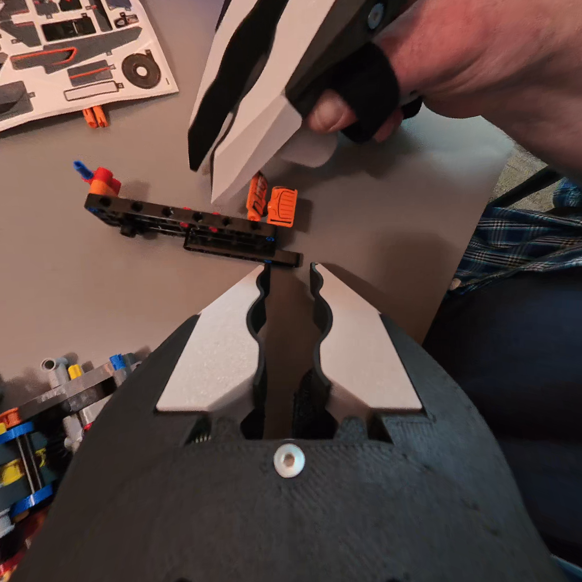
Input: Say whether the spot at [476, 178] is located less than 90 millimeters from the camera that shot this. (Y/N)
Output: N
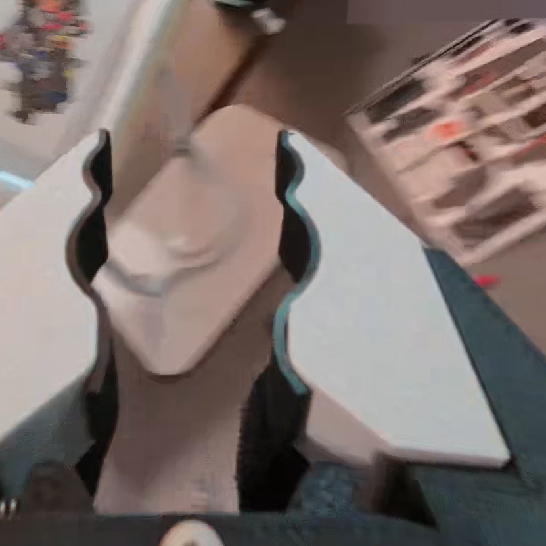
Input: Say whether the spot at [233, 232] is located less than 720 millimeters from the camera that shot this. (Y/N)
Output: Y
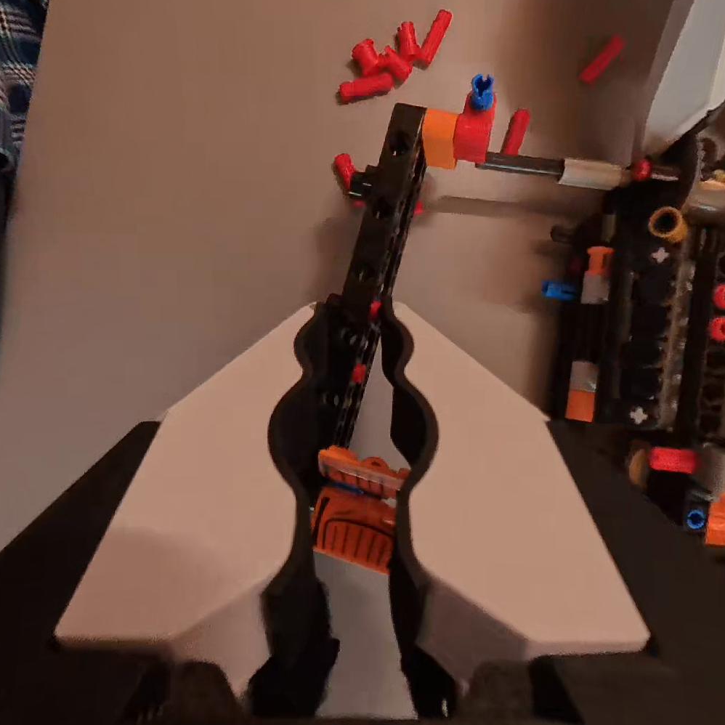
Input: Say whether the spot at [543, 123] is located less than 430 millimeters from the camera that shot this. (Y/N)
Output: Y
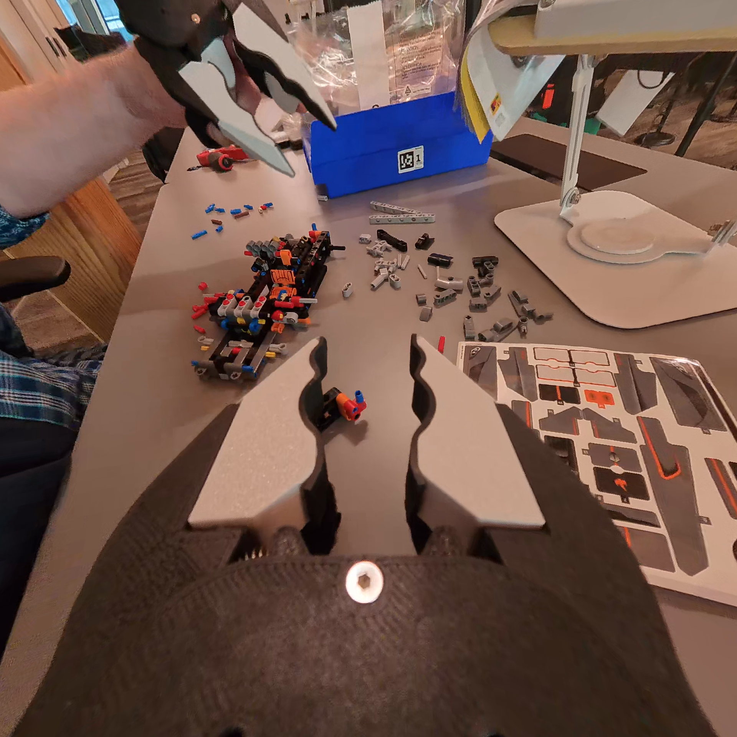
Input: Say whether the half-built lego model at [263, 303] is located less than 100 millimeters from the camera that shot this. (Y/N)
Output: N
